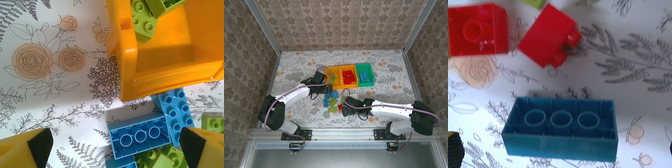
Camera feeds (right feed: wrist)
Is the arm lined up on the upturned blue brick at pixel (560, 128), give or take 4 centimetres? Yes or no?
Yes
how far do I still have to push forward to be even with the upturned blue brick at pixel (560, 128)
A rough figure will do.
2 centimetres
